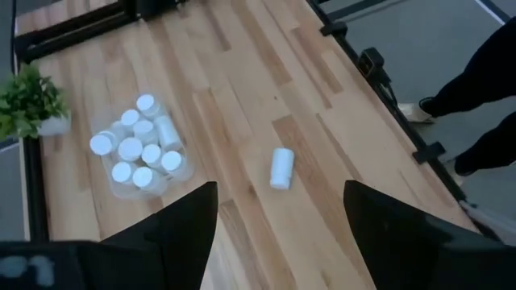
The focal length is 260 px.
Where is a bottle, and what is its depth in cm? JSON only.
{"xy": [178, 168], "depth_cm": 46.3}
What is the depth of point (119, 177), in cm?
45.3
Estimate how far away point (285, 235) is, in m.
0.47
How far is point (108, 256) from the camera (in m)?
0.04
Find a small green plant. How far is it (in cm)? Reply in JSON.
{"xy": [31, 97], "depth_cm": 49.5}
